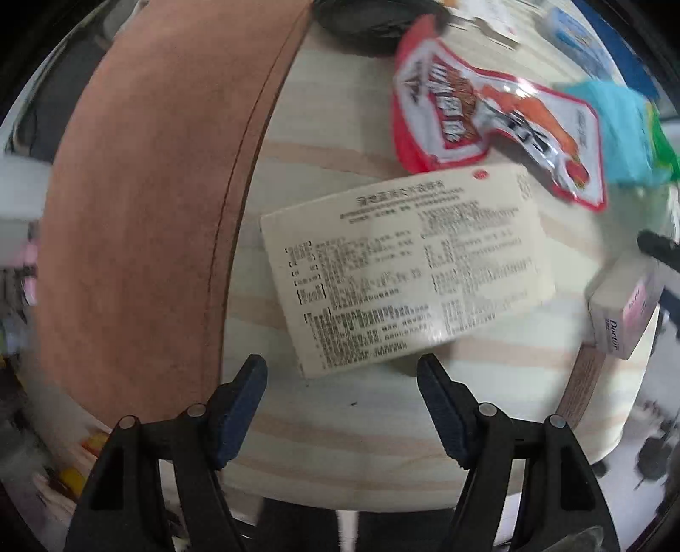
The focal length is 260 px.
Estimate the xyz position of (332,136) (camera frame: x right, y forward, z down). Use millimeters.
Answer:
(-5, 127, -85)

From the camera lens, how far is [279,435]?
0.437 feet

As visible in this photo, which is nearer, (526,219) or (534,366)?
(526,219)

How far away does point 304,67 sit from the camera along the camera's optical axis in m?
0.125

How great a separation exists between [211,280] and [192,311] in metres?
0.021

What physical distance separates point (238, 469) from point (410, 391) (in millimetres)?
129

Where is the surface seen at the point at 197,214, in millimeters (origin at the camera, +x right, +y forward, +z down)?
(-80, 124, -41)

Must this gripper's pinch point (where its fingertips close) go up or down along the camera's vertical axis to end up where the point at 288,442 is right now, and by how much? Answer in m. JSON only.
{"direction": "down", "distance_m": 0.058}

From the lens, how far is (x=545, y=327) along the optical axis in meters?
0.133

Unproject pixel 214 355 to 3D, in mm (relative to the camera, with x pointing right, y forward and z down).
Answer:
(-71, 129, 37)

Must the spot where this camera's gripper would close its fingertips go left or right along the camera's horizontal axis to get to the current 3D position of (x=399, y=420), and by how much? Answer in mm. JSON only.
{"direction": "right", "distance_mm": 34}

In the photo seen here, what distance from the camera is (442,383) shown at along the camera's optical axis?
8.6 centimetres

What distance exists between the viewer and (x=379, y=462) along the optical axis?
137 mm

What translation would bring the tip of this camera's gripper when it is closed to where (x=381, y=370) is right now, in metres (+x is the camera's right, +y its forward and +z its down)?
(0.022, 0.003, 0.010)

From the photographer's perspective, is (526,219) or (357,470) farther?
(357,470)

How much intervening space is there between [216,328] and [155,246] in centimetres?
6.3

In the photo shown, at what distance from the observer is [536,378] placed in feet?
0.451

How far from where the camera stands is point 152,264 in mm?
125

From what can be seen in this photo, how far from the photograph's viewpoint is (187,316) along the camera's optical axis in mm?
127

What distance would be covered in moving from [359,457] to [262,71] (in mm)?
261

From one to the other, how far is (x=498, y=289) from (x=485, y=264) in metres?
0.015

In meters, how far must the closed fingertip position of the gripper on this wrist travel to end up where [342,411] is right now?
0.034

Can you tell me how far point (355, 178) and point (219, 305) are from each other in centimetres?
10.0

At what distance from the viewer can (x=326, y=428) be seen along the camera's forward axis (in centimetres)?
13.4
